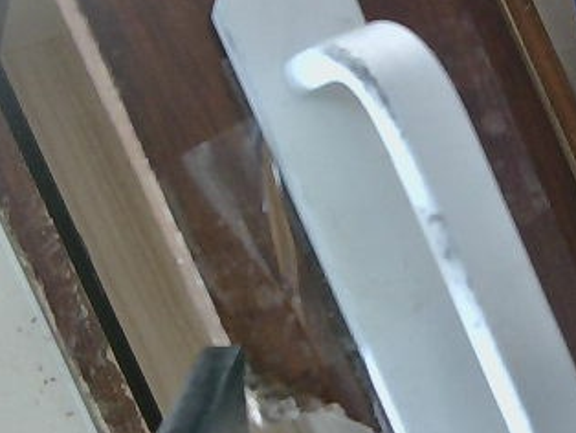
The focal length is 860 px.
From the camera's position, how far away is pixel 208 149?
158 mm

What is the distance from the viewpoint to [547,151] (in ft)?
1.030

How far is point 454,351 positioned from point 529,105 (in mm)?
175

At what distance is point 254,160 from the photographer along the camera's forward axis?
160 mm

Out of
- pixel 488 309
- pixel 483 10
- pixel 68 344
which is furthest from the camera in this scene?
pixel 483 10

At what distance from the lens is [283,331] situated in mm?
161

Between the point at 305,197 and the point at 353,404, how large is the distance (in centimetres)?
4.0

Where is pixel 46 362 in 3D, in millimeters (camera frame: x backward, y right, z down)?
(-261, -69, 42)

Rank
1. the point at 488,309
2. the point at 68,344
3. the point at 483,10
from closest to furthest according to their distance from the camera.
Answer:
the point at 488,309 → the point at 68,344 → the point at 483,10

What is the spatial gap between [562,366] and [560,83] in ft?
0.654

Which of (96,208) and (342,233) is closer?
(342,233)

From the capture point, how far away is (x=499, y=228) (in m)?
0.139

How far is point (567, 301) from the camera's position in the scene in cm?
17.6

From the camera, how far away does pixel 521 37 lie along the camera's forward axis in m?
0.314

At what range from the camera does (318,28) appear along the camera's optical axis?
0.161 meters

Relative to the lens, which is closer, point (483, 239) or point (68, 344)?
point (483, 239)

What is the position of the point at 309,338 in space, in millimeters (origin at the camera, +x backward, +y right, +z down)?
(-163, 4, 23)

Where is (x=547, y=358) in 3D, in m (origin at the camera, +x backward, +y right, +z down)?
(-0.140, 0.043, 0.024)

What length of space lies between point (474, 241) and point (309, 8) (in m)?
0.056

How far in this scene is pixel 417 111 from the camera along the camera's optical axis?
13.6cm

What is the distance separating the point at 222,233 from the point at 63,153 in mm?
119

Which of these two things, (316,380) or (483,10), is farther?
(483,10)

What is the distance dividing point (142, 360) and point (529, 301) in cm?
15.1
